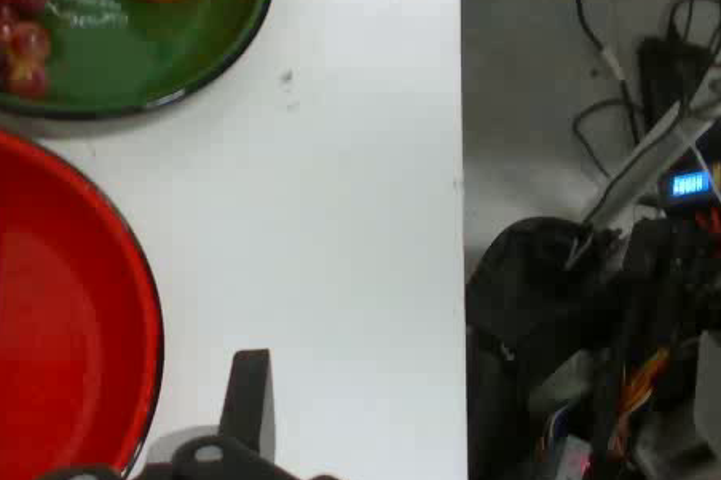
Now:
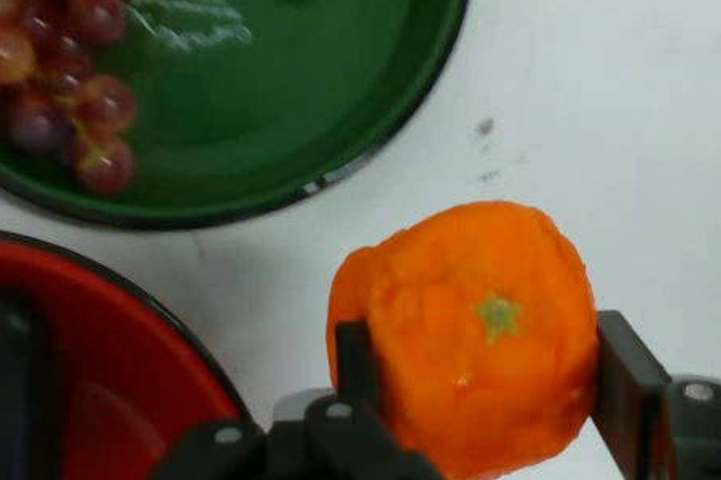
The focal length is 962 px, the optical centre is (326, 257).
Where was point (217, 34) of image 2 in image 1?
[104, 17]
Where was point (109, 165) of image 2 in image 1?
[30, 78]
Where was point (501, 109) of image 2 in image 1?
[296, 68]
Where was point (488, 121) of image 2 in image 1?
[289, 73]
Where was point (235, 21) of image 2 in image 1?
[116, 10]
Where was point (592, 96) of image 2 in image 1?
[356, 61]
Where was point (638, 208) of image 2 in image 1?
[389, 128]
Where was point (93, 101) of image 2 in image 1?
[22, 36]
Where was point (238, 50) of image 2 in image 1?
[118, 26]
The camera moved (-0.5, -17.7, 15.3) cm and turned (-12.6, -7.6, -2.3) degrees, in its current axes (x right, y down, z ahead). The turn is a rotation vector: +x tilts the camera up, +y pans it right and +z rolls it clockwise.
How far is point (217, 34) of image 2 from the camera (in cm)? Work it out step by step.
Same point in image 1: (104, 17)
Lens distortion: small
Without the rotation = (104, 17) rotated by (12.6, 7.6, 2.3) degrees = (237, -224)
Shift in y = -224 - 34 = -258 px
Pixels from centre = -224 - 257 = -481 px
Depth = (focal length × move down - pixels from centre × move ahead) / shift = (962 × (-17.7) - (-481) × 15.3) / (-258) = (-17027.4 - (-7359.3)) / (-258) = -9668.1 / (-258) = 37.5 cm
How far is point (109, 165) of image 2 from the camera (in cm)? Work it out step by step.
Same point in image 1: (30, 78)
Lens distortion: small
Without the rotation = (30, 78) rotated by (12.6, 7.6, 2.3) degrees = (162, -155)
Shift in y = -155 - 165 = -320 px
Pixels from centre = -155 - 257 = -412 px
Depth = (focal length × move down - pixels from centre × move ahead) / shift = (962 × (-17.7) - (-412) × 15.3) / (-320) = (-17027.4 - (-6303.6)) / (-320) = -10723.8 / (-320) = 33.5 cm
